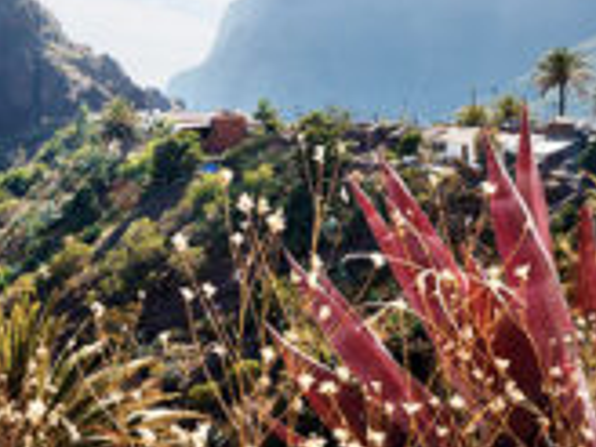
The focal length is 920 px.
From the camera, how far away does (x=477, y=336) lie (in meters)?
3.26

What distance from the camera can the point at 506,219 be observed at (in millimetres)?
3593

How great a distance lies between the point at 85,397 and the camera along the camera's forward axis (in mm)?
5371

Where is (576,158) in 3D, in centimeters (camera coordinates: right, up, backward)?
(1407, 387, -5360)

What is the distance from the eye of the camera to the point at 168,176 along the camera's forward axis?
2825 inches

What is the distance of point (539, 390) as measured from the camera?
136 inches

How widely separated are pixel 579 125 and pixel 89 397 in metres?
64.0

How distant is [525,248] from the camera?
3446mm

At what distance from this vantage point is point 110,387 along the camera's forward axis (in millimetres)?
5420

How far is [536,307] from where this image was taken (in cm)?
330

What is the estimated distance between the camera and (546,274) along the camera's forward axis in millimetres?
3250

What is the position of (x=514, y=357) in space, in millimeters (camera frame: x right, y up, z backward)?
(690, -443, -3497)

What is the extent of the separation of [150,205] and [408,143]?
2288 centimetres

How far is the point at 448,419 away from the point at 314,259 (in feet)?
2.02

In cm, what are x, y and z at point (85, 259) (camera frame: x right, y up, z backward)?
(-1384, -225, -5712)

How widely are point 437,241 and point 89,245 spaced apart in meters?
61.3
